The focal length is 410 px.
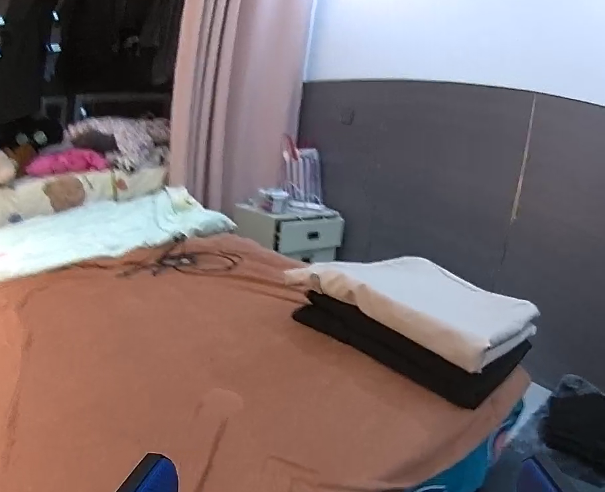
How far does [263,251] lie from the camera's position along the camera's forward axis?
1.16 meters

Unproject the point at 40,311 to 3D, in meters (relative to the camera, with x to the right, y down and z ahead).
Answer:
(-0.544, 0.101, 0.712)

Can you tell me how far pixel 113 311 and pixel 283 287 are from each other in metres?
0.38

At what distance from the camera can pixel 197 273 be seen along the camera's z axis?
0.97 m

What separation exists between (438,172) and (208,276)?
3.726ft

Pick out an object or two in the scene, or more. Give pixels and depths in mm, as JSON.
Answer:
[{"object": "pale quilt", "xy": [42, 255], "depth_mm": 987}, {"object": "nightstand", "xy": [301, 228], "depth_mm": 1864}, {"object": "bed", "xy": [42, 408], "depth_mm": 421}]

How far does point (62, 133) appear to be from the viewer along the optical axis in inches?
80.07

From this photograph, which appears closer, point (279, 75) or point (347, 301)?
point (347, 301)

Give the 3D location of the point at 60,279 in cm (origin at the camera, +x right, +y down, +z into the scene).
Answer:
(-60.3, 5.2, 88.9)

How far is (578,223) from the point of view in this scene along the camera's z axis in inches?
48.92

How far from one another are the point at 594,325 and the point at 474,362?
3.528 ft

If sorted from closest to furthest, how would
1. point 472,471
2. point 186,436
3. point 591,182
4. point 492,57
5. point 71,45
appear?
point 186,436 < point 472,471 < point 591,182 < point 492,57 < point 71,45

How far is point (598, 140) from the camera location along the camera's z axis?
1.17 m

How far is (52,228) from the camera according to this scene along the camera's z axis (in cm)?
121.0

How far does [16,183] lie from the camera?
1476 mm

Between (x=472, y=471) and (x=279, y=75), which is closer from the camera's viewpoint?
(x=472, y=471)

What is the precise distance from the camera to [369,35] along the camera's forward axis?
1906 mm

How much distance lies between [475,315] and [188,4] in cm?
188.0
